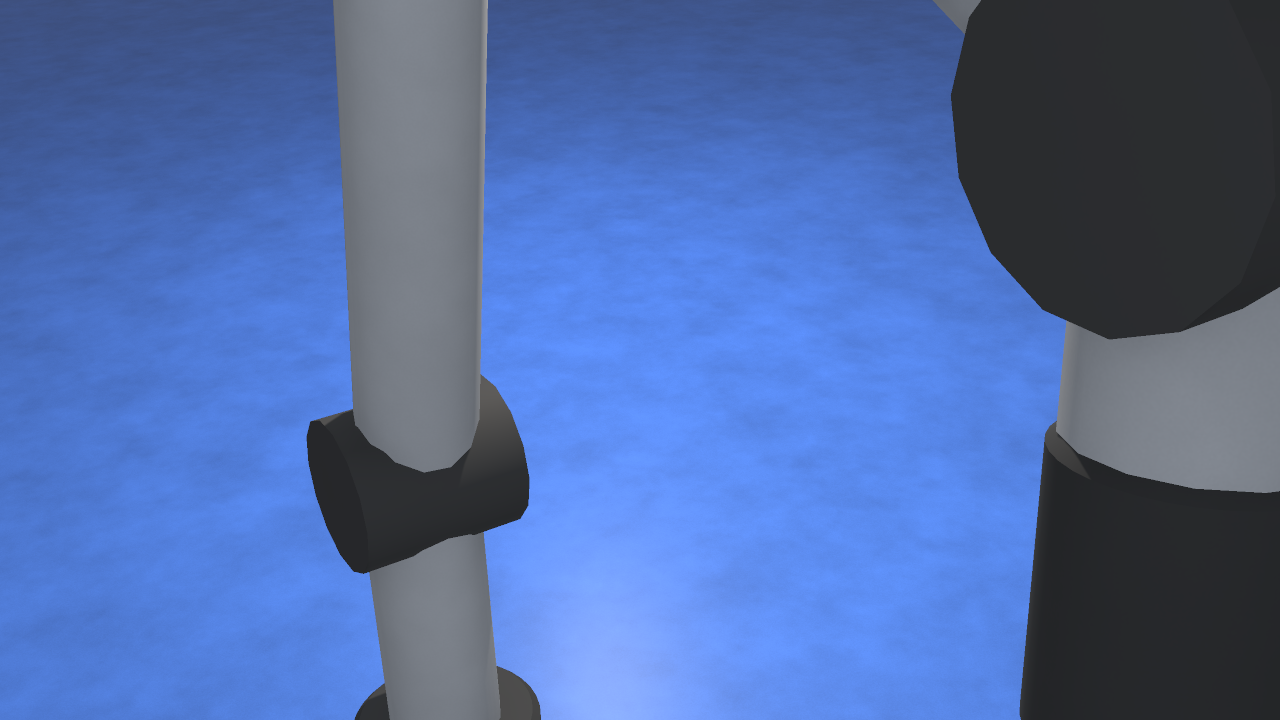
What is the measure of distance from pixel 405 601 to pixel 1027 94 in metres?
0.48

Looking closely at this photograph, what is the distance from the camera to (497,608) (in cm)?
88.8

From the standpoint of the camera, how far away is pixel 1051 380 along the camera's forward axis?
113.3cm

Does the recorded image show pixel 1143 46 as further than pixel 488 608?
No

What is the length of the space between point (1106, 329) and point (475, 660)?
49.7cm

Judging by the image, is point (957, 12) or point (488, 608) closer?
point (957, 12)

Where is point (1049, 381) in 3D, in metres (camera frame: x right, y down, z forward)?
(0.323, 0.017, 1.131)

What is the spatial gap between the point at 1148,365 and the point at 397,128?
339 millimetres

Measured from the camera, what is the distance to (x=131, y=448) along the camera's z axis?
3.551 ft

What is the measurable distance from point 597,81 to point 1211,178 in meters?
1.74

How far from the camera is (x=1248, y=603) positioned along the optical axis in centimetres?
27.7

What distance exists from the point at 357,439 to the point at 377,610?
0.347 feet

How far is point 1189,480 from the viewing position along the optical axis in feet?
0.90

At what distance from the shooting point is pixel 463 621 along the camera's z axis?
2.281 ft

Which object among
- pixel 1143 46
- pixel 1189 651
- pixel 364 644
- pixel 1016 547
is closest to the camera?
pixel 1143 46

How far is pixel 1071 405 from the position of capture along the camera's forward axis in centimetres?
29.4

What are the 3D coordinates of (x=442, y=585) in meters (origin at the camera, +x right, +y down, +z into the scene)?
(-0.094, 0.107, 0.680)

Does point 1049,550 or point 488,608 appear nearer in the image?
point 1049,550

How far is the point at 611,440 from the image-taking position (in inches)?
42.13

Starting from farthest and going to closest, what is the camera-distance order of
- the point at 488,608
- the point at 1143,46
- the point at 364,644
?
1. the point at 364,644
2. the point at 488,608
3. the point at 1143,46

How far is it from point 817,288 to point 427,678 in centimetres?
69.5

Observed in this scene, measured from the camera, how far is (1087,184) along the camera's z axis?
0.865ft

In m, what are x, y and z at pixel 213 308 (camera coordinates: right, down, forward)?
(-0.389, -0.047, 1.309)
